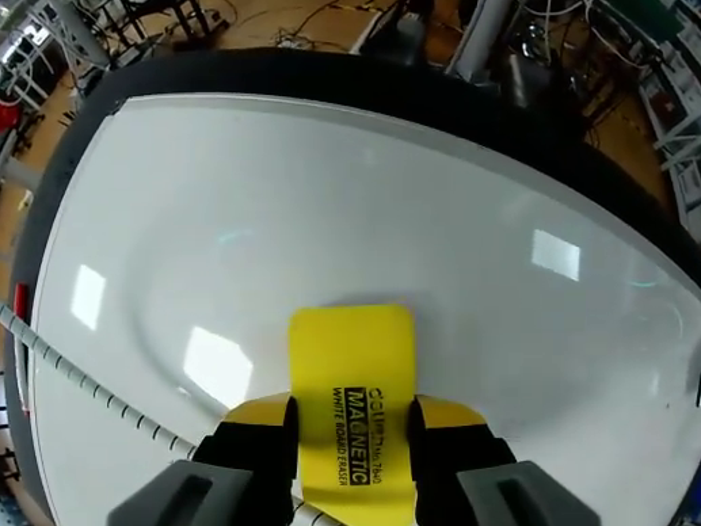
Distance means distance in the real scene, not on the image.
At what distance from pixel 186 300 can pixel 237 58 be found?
0.670 ft

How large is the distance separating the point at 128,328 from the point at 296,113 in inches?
6.84

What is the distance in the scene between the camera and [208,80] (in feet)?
0.59

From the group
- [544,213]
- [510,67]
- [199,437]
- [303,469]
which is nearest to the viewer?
[303,469]

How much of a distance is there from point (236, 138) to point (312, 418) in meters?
0.16

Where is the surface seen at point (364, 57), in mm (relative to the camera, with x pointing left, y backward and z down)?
(-10, -184, -164)

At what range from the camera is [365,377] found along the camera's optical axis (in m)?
0.10

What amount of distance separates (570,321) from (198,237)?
224 mm

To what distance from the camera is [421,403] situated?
0.318ft

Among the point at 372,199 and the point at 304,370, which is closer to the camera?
the point at 304,370

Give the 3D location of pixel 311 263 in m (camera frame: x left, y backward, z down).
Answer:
(0.020, -0.142, 0.000)

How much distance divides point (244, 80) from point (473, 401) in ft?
0.86

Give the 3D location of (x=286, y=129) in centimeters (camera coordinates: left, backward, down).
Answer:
(3.9, -16.1, -8.3)

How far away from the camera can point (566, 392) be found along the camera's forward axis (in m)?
0.12

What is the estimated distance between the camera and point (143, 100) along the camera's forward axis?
17.9 centimetres

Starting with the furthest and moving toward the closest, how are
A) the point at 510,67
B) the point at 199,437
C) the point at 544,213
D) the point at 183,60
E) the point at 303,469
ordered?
the point at 510,67 → the point at 183,60 → the point at 544,213 → the point at 199,437 → the point at 303,469

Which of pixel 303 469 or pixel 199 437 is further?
pixel 199 437

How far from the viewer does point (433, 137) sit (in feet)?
0.52

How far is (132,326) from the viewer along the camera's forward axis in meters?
0.14

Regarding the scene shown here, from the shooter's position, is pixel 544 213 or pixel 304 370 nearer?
pixel 304 370

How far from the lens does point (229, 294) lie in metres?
0.14

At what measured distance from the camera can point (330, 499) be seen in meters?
0.09

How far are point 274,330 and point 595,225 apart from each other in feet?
0.71
